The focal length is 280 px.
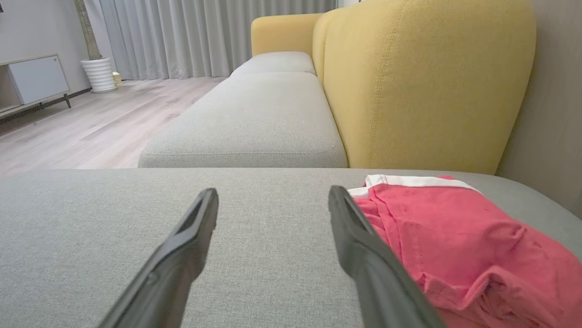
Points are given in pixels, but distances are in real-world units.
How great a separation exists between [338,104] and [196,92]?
2404mm

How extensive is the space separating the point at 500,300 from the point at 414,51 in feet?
1.45

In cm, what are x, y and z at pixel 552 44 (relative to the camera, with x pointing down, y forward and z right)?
(-21.6, 51.4, 47.2)

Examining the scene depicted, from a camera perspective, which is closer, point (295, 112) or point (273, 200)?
point (273, 200)

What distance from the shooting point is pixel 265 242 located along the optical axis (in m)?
0.32

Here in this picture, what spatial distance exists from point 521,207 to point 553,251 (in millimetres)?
154

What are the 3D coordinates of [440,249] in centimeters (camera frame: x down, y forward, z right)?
(7.0, 23.0, 12.2)

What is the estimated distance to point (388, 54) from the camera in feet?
1.78

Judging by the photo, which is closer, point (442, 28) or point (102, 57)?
point (442, 28)

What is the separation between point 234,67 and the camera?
12.317ft

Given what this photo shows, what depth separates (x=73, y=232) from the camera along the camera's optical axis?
339mm

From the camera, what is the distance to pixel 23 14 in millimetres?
2305

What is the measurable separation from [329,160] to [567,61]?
18.12 inches

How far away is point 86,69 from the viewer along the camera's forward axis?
298.2 cm

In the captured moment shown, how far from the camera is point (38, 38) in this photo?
97.45 inches

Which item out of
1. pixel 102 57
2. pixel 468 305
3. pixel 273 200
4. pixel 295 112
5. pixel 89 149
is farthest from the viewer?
pixel 102 57

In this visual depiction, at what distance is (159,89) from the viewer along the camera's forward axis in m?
3.12
